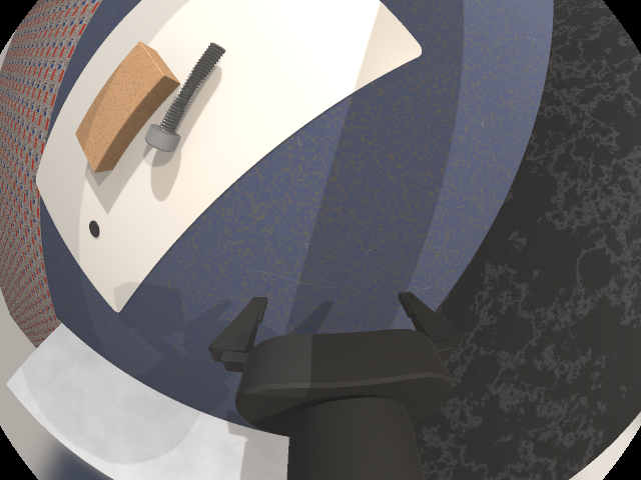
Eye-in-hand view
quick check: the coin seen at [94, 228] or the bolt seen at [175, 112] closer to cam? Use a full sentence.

Between the coin seen at [94, 228] and the bolt seen at [175, 112], the lens is nearest to the bolt.

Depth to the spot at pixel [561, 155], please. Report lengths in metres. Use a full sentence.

Seen from the camera, the spot at pixel [561, 155] lies at a depth of 0.247 metres.

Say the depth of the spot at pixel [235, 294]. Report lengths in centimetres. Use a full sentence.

The camera is separated from the spot at pixel [235, 294] by 21.7 centimetres.

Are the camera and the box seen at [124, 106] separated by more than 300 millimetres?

no

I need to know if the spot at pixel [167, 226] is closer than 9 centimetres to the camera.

no

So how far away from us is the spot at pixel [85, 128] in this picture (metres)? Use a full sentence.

From the viewpoint of this photo, the spot at pixel [85, 128] is 0.118 metres away.

